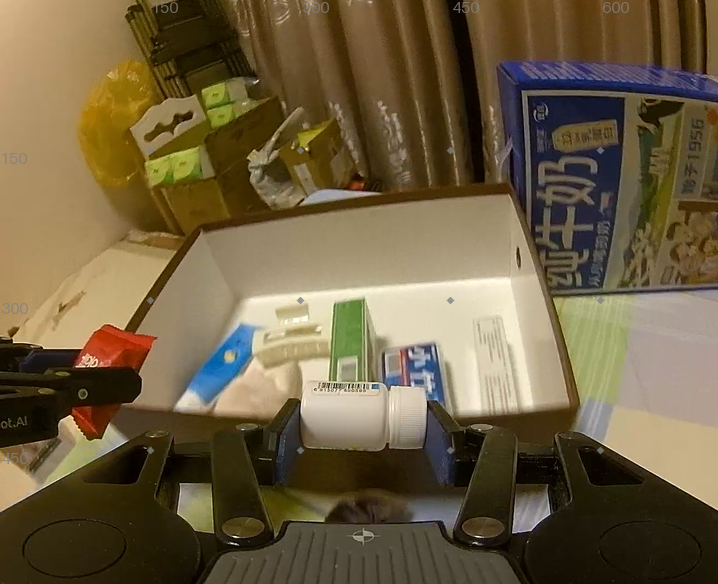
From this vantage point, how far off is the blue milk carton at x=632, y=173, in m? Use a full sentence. From the viewpoint of this photo, the blue milk carton at x=632, y=173 is 0.287 m away.
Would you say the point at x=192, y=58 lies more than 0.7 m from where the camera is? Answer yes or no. Yes
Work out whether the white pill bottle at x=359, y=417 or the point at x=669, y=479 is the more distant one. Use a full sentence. Of the white pill bottle at x=359, y=417 and the point at x=669, y=479, the one farther from the camera is the point at x=669, y=479.
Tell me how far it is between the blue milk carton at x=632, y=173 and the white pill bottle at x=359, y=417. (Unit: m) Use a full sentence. Taking depth into account, the blue milk carton at x=632, y=173 and the white pill bottle at x=359, y=417 are 0.320 m apart.
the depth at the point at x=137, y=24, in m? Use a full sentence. In this image, the depth of the point at x=137, y=24 is roughly 1.264 m.
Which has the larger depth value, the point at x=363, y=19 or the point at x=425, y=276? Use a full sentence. Comparing how far the point at x=363, y=19 and the point at x=425, y=276 are from the camera, the farther is the point at x=363, y=19.
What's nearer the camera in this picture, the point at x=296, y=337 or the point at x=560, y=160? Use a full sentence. Between the point at x=296, y=337 and the point at x=560, y=160, the one that comes first in depth is the point at x=560, y=160.
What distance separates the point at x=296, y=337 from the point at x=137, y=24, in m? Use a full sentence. A straight line from the point at x=296, y=337 to the point at x=137, y=24 would be 1.706 m long.
